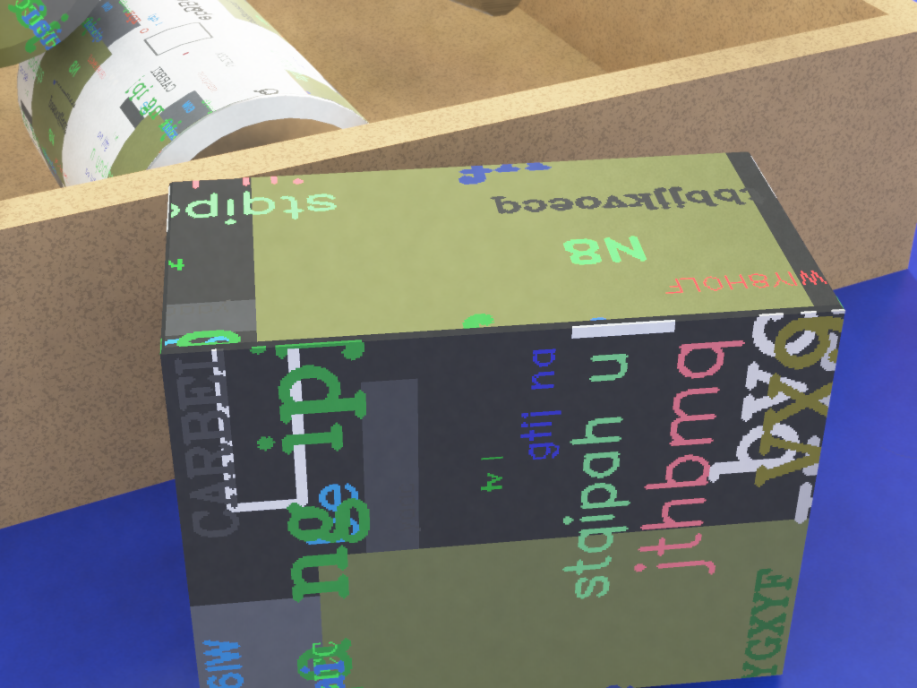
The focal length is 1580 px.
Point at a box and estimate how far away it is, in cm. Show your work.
Position in the image: (493, 423)
Endpoints: (171, 446), (827, 412)
Apparent span = sqrt((827 - 171)**2 + (446 - 412)**2) = 657 px
Physical span ~ 11.6 cm
Distance from the camera = focal length * physical span / apparent span = 1580 * 11.6 / 657 = 27.9 cm
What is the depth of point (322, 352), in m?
0.262
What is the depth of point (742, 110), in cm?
39.4
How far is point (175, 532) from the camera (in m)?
0.356
